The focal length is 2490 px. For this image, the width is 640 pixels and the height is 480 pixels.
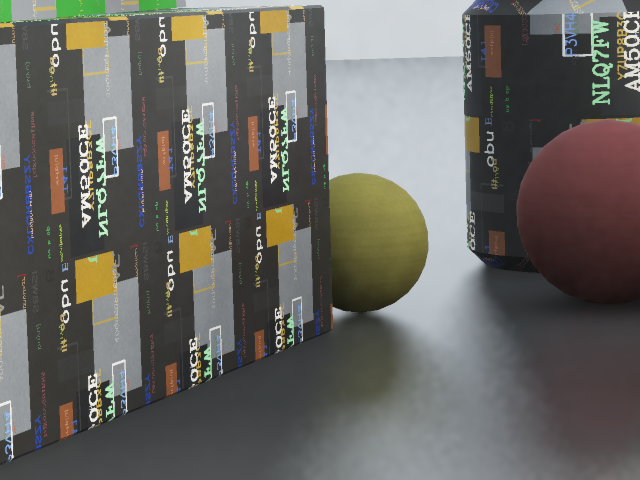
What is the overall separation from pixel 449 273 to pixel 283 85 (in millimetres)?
187

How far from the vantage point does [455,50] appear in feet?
10.079

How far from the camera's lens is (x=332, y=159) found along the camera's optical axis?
4.620 ft

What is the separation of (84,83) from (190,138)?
0.201 feet

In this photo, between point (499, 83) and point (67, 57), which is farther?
point (499, 83)

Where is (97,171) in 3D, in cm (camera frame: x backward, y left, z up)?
(-58.0, 5.2, 1.6)

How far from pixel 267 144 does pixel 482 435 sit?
14.8 centimetres

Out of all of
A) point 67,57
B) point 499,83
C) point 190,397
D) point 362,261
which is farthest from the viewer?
point 499,83

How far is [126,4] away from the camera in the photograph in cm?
67.6

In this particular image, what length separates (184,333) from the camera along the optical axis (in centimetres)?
62.8

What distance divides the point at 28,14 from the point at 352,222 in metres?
0.192

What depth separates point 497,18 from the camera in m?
0.847

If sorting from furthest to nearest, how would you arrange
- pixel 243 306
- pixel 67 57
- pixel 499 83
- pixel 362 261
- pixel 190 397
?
pixel 499 83 > pixel 362 261 > pixel 243 306 > pixel 190 397 > pixel 67 57

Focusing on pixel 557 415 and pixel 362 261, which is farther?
pixel 362 261

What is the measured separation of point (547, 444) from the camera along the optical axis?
1.788 feet

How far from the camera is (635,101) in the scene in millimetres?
836

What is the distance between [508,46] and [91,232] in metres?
0.299

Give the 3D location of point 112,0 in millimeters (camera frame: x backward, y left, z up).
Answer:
(-660, 55, 63)

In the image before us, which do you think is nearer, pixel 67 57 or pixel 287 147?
pixel 67 57

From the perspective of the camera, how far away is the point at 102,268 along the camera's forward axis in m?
0.583

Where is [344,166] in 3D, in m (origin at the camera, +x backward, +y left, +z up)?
(-1.354, -0.013, 0.040)

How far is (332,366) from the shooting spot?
66.2 cm

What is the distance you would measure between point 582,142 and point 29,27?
0.818 ft
